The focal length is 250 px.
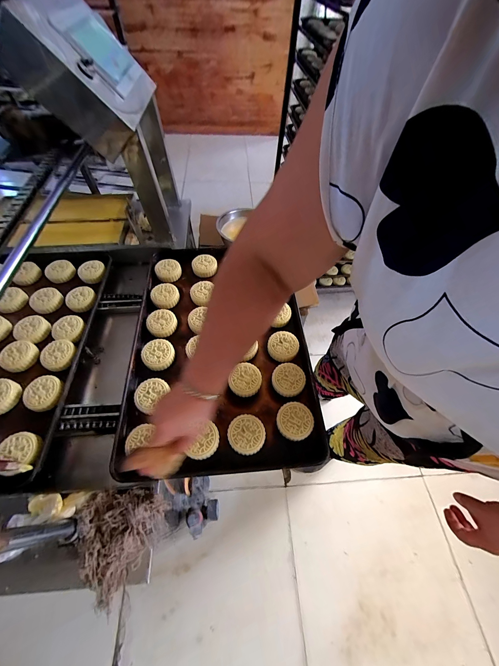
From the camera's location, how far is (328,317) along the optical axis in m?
1.452

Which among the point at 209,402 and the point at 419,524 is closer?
the point at 209,402

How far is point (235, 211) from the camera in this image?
1021 millimetres

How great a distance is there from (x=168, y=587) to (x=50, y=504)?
730 millimetres

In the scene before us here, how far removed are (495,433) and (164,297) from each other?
64.4 cm

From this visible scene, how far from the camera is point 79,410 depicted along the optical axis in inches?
20.78

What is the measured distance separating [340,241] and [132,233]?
29.10 inches

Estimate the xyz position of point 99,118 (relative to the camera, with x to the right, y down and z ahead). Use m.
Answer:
(-0.460, -0.657, 0.768)

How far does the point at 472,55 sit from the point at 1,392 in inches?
30.78

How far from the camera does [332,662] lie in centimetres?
78.3

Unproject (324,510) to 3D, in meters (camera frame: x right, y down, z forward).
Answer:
(0.304, 0.714, 1.007)

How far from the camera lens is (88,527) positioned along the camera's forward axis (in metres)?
0.411

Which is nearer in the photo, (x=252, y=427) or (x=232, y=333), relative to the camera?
(x=232, y=333)

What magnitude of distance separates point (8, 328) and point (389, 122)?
842mm

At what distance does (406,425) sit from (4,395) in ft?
2.488

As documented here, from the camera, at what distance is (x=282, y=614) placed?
83.8 centimetres

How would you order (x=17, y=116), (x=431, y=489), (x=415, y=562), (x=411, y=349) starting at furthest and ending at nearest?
(x=431, y=489), (x=415, y=562), (x=17, y=116), (x=411, y=349)

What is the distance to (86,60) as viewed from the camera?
0.500 m

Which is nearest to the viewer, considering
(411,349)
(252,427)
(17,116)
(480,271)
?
(480,271)

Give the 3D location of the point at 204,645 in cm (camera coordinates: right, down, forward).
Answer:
(-14.2, 98.0, 78.4)

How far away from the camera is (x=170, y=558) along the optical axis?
0.903 m

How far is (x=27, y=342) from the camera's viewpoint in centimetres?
58.4

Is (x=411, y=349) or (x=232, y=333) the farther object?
(x=232, y=333)
